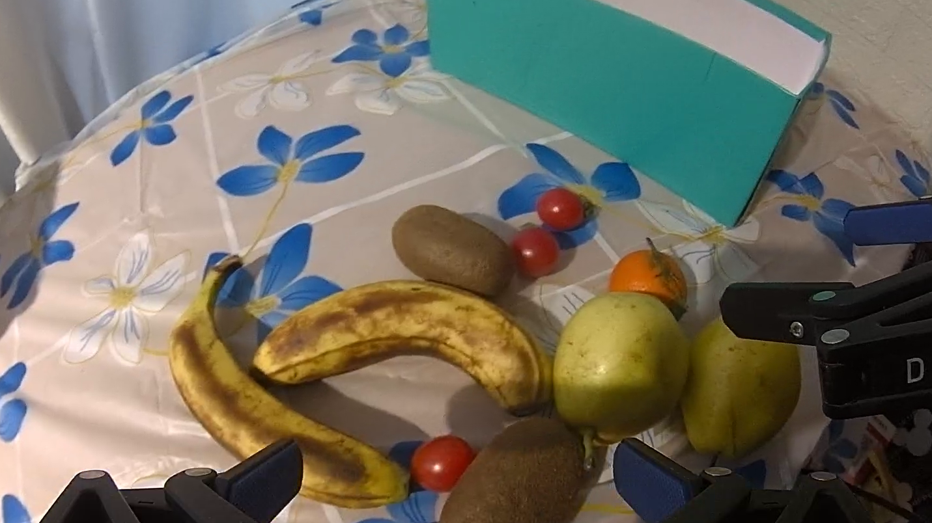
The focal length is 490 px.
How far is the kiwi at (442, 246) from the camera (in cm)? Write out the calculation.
True size ≈ 6.5 cm
Endpoints: (393, 228), (513, 273)
Size in pixels = √((513 − 393)² + (273 − 228)²) = 128 px
Depth = focal length × true size ÷ size in pixels = 490 × 6.5 ÷ 128 = 24.9 cm
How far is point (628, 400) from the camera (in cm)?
18.3
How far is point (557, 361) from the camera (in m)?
0.201
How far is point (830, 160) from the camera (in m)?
0.336
